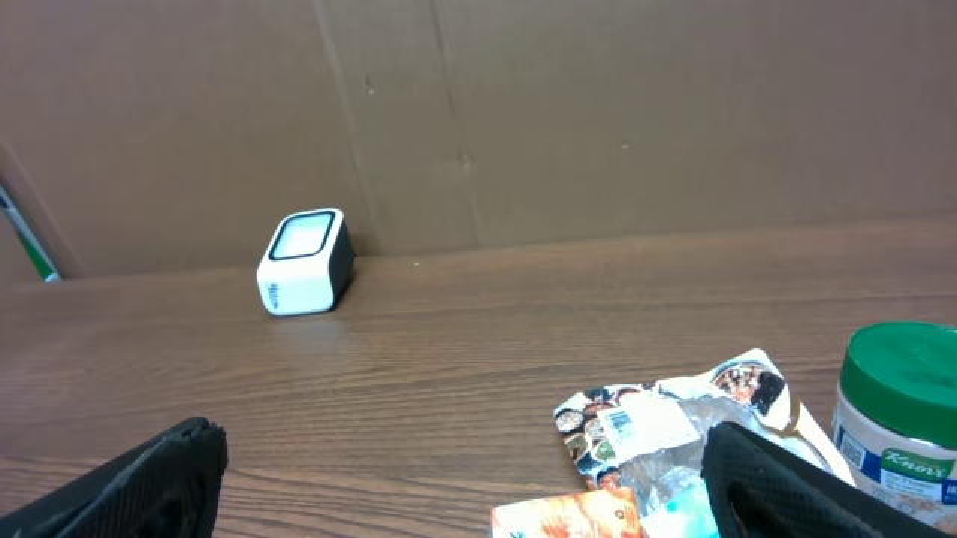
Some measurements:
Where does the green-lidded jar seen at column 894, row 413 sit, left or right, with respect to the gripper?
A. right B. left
A
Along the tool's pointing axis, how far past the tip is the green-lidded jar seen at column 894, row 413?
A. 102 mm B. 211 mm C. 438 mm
A
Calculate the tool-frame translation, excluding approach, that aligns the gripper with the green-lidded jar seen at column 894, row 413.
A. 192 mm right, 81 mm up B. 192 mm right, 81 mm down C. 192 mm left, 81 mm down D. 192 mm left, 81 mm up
B
